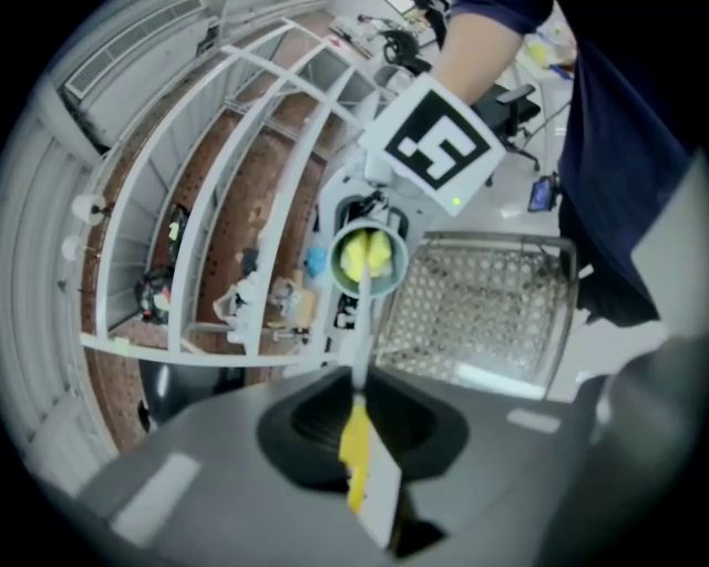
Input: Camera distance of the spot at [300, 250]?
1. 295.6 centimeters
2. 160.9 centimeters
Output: 2
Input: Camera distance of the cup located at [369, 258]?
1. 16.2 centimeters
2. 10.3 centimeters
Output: 1
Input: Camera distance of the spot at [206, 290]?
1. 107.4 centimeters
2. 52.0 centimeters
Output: 1
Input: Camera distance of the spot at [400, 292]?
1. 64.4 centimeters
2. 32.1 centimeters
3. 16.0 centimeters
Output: 1
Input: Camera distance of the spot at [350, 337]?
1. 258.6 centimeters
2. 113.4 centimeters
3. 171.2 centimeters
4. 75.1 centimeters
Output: 2
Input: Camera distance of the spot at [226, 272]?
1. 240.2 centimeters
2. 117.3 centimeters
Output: 2
